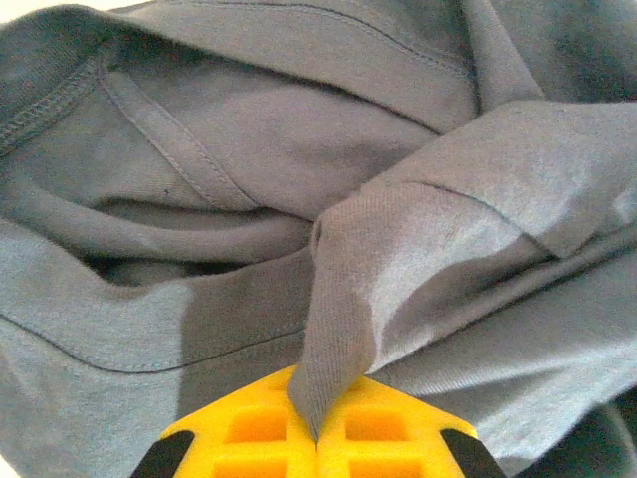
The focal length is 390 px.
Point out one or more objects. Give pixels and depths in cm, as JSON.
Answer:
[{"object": "t-shirt", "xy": [338, 299], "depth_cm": 7.5}]

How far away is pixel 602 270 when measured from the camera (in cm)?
10.1

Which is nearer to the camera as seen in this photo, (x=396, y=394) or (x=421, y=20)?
(x=396, y=394)

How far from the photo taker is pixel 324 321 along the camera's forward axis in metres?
0.074

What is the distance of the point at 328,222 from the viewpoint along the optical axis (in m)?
0.085

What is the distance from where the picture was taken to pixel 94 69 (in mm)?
136

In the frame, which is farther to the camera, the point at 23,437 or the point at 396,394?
the point at 23,437

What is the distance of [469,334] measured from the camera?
0.096 metres

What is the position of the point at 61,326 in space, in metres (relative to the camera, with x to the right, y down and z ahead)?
(-0.065, 0.022, 0.099)

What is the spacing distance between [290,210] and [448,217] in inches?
2.02

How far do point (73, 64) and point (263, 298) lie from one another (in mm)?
102

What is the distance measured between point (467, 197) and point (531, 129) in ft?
0.110

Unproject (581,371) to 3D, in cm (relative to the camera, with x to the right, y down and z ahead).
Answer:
(7.2, 3.5, 10.3)

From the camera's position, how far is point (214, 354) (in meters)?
0.114

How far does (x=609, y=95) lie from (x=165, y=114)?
16.5 centimetres

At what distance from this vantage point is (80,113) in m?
0.134

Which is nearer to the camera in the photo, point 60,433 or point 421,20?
point 60,433

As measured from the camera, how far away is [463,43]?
132 mm
